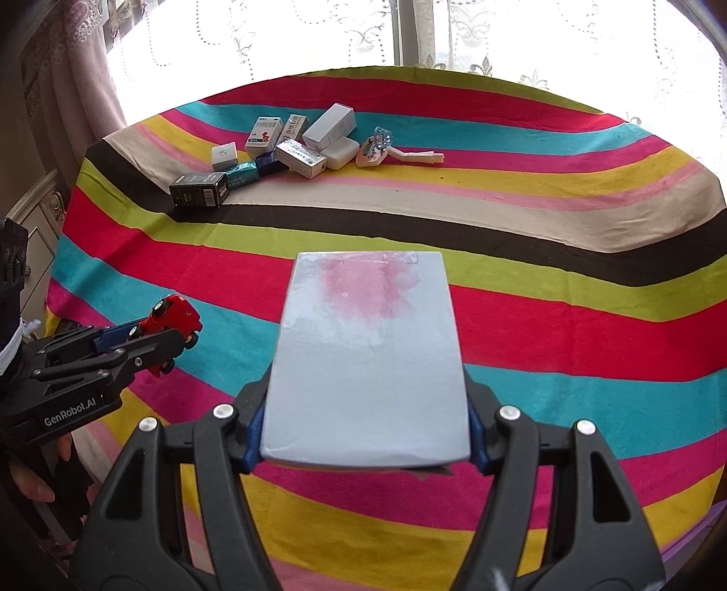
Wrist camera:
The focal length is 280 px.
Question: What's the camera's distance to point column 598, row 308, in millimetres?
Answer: About 183 millimetres from the camera.

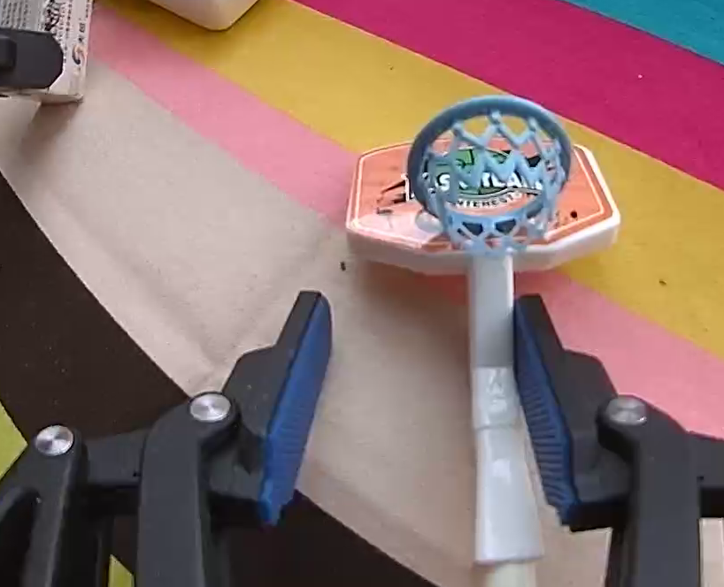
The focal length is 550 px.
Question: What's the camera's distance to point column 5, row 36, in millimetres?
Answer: About 144 millimetres from the camera.

